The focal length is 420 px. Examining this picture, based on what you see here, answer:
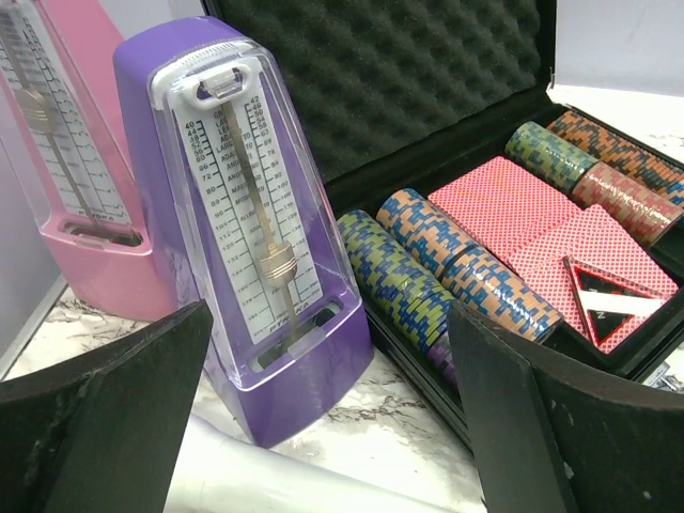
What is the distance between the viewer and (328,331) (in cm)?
21.5

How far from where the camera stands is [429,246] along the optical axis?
0.282 meters

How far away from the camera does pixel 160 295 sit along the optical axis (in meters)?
0.272

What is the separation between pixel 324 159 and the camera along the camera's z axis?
0.312 m

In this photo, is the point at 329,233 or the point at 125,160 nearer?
the point at 329,233

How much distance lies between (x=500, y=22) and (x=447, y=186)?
5.83 inches

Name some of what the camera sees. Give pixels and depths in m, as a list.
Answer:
- pink metronome [64, 160]: 0.221 m
- purple metronome [246, 246]: 0.166 m

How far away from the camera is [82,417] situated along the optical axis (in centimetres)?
7.8

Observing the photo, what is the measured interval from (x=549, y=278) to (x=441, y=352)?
107 mm

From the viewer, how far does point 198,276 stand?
0.535 ft

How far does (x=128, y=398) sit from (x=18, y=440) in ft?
0.103

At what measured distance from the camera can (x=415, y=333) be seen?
0.812 ft

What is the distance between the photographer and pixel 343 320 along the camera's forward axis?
0.219 metres

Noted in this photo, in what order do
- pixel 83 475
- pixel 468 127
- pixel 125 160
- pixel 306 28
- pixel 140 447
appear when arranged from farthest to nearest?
pixel 468 127 > pixel 306 28 > pixel 125 160 > pixel 140 447 > pixel 83 475

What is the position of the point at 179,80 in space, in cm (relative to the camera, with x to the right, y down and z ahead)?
(-4.7, -5.2, 11.8)

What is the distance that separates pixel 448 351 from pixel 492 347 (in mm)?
132

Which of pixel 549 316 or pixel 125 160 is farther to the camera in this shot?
pixel 549 316

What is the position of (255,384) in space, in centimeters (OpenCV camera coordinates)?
(-4.3, 5.9, 20.0)
